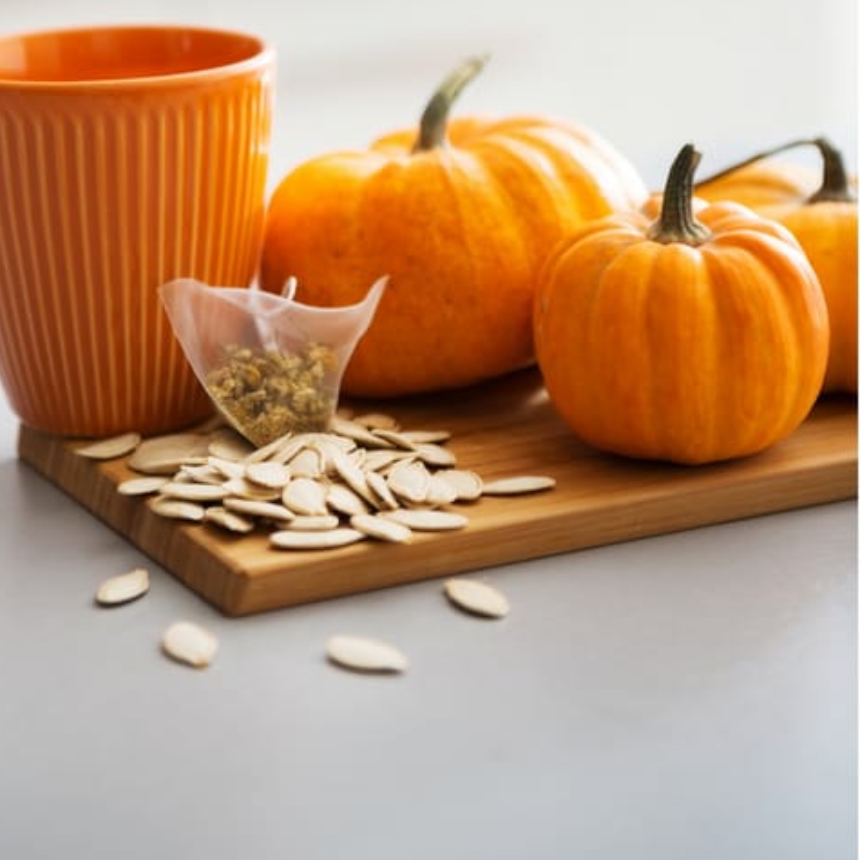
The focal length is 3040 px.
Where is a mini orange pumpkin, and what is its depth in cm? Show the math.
Location: (442, 236)
Opposite edges: (305, 301), (612, 149)
Span in the image = √((612 − 305)² + (301 − 149)²) = 343 px
True span ≈ 9.1 cm
Depth = focal length × true span / span in the image = 3040 × 9.1 / 343 = 80.7 cm
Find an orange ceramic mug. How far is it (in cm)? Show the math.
Location: (86, 203)
Opposite edges: (57, 431), (107, 29)
Span in the image = √((107 − 57)² + (431 − 29)²) = 405 px
True span ≈ 10.5 cm
Depth = focal length × true span / span in the image = 3040 × 10.5 / 405 = 78.8 cm
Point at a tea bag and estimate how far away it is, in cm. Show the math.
Location: (267, 352)
Opposite edges: (171, 323), (343, 375)
Span in the image = √((343 − 171)² + (375 − 323)²) = 180 px
True span ≈ 4.6 cm
Depth = focal length × true span / span in the image = 3040 × 4.6 / 180 = 77.7 cm
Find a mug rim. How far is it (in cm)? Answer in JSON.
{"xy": [138, 80], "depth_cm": 76.9}
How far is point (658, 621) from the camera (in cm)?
69.8
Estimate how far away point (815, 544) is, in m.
0.736
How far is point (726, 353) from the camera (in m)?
0.747
